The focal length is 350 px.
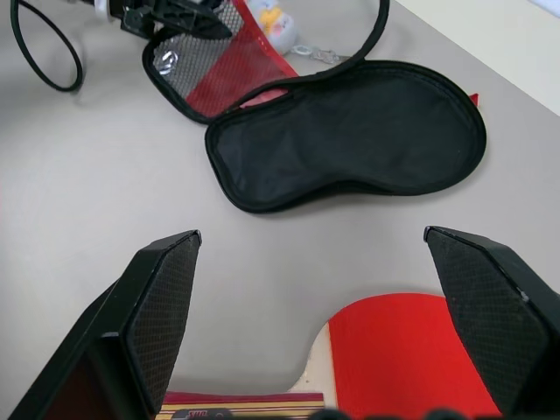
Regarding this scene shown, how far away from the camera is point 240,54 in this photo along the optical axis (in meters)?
0.356

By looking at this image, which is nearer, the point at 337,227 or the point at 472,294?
the point at 472,294

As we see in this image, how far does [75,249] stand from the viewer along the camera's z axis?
0.260m

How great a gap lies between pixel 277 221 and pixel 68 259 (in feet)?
0.527

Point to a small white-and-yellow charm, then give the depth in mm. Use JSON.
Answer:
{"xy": [272, 17], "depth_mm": 368}

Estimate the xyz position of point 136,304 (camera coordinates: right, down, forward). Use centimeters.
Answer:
(-2.6, 1.8, 6.4)

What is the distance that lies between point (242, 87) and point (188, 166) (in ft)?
0.328

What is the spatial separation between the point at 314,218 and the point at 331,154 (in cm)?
6.1

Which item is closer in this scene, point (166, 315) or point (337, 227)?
point (166, 315)

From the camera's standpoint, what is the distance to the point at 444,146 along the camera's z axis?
315mm

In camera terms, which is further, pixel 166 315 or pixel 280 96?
pixel 280 96

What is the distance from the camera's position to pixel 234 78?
1.131 feet

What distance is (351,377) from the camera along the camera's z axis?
20.9 cm

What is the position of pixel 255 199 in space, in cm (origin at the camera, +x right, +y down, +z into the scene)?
(-1.6, -0.9, 27.9)

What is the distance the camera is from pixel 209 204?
0.943 ft

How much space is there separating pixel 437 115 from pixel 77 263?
0.338 m

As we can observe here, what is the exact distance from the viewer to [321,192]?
28.5 cm

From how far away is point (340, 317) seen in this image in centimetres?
22.9
